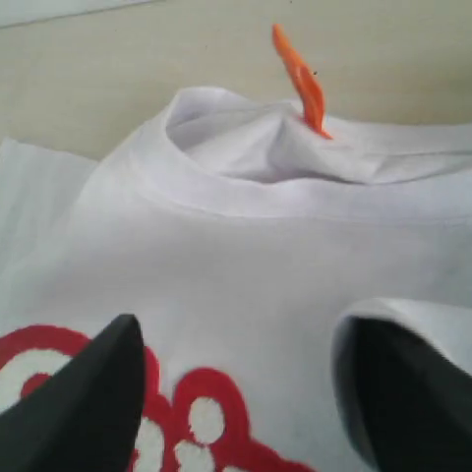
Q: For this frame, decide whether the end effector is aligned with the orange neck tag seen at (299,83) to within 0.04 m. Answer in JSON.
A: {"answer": false}
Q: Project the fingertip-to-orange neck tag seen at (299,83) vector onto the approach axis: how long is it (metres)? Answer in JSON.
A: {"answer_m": 0.051}
